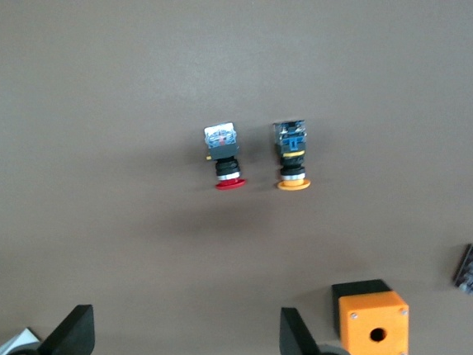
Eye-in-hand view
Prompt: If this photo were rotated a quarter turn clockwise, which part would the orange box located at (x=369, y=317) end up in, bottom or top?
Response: Bottom.

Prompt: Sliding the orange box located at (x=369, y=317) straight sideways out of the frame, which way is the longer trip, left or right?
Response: Left.

